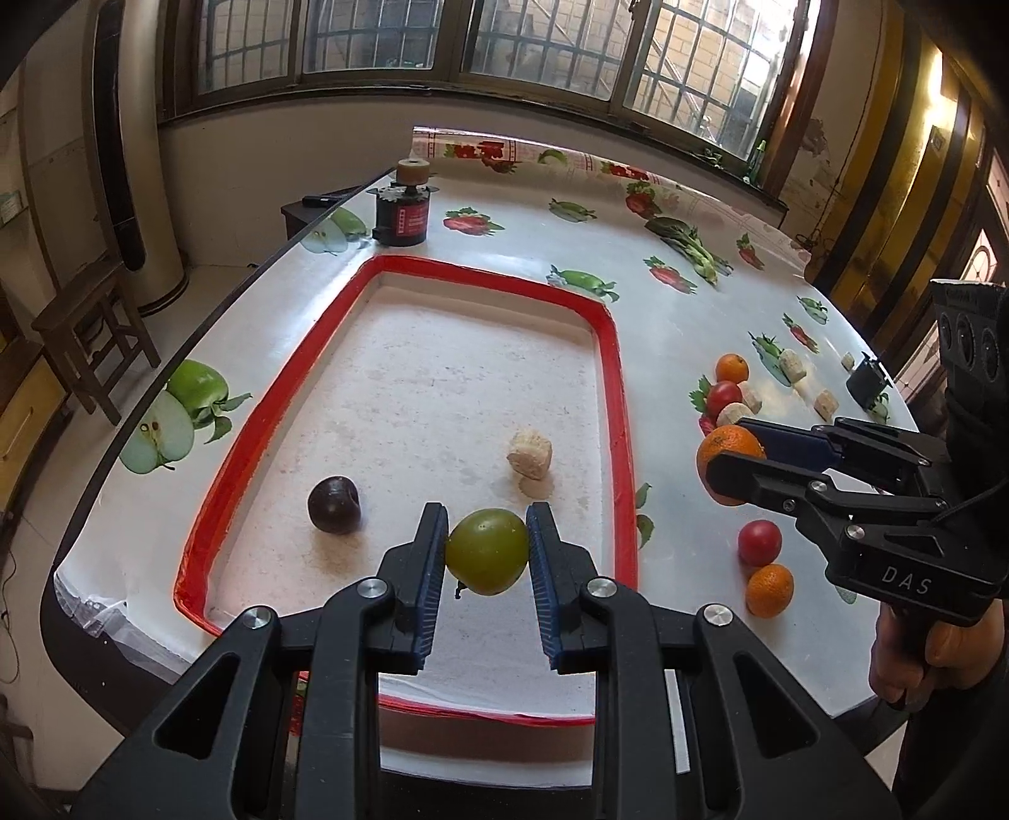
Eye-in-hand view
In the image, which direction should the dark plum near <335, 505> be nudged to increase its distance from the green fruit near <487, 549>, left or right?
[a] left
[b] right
a
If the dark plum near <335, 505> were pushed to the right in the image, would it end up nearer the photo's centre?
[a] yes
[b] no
a
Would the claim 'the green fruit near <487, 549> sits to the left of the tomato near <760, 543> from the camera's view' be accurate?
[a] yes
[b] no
a
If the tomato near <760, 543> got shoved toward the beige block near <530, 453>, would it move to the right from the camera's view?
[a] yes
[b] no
b
